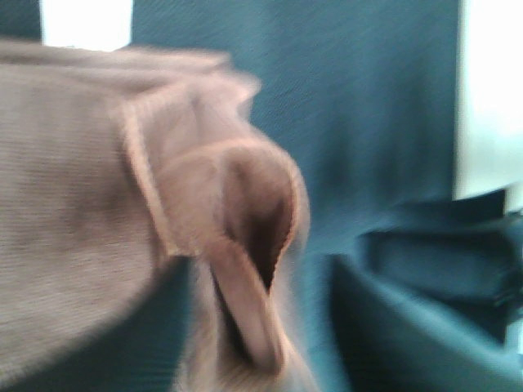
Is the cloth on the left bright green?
No, the cloth on the left is brown.
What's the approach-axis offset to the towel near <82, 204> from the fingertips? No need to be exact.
~41 mm
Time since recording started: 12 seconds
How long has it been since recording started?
It has been 12 seconds since recording started.
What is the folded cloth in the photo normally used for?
Drying or wiping things
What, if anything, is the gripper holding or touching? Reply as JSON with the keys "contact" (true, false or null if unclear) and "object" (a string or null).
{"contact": true, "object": "brown cloth"}
